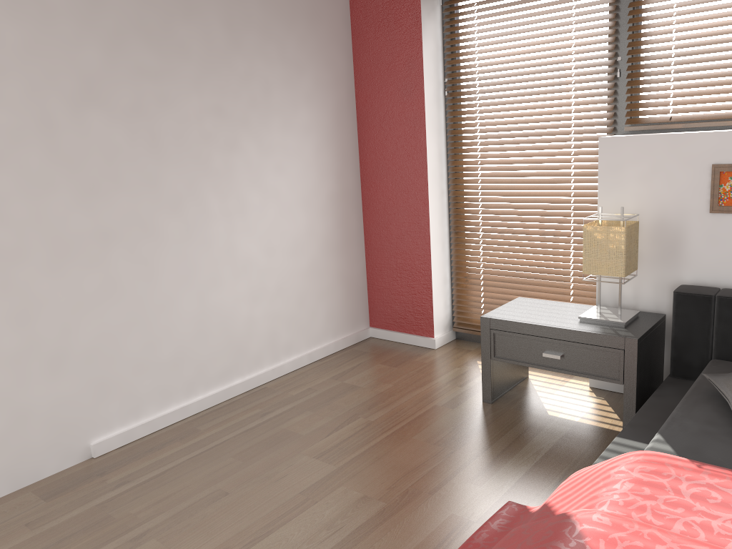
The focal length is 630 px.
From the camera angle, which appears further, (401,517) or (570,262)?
(570,262)

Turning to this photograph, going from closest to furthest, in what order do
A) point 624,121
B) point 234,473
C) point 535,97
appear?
point 234,473 < point 624,121 < point 535,97

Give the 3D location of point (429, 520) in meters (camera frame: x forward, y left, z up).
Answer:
(2.12, -0.21, -0.82)

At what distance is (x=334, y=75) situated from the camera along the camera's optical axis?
367cm

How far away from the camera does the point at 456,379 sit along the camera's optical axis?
3309mm

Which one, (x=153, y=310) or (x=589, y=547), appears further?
(x=153, y=310)

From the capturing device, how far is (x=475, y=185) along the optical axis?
11.9ft

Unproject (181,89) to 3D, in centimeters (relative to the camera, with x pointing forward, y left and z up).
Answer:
(289, 84, 84)

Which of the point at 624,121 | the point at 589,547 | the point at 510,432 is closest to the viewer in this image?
the point at 589,547

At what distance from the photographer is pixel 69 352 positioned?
2.60 metres

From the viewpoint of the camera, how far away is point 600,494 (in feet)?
5.42

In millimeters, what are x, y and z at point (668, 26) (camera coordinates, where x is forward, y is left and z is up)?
(2900, -1385, 1133)

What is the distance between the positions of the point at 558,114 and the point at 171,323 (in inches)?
87.0

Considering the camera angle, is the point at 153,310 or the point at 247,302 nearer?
the point at 153,310

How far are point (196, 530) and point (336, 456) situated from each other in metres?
0.64

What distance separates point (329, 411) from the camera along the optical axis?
302 cm

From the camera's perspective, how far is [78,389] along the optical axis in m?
2.64

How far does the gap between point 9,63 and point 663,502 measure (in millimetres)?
2558

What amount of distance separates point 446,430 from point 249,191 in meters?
1.54

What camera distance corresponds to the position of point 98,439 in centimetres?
273

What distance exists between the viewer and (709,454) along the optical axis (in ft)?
6.01

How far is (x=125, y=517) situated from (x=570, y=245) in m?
2.45

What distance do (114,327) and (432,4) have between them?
2.38m
